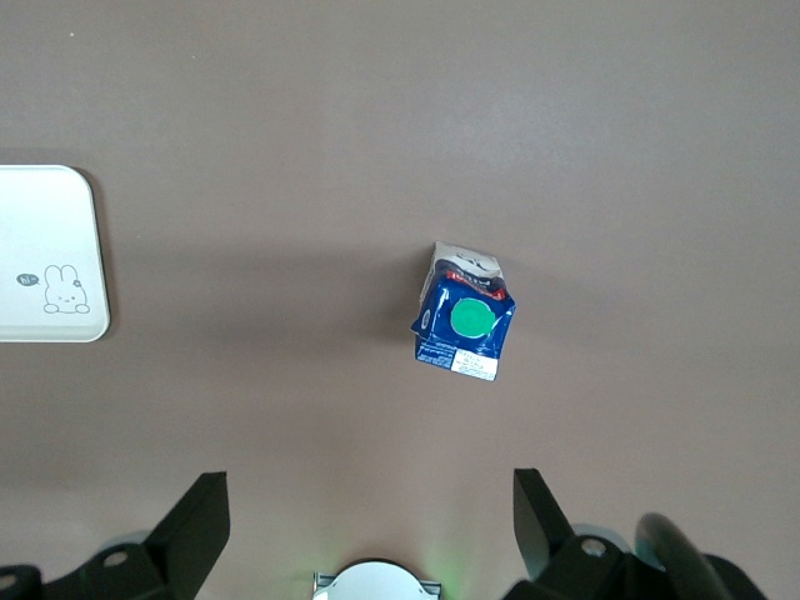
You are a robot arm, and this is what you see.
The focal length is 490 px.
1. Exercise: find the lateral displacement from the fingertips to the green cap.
right by 7 cm
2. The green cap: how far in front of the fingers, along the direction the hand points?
24 cm
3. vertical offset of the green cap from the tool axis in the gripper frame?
up by 2 cm
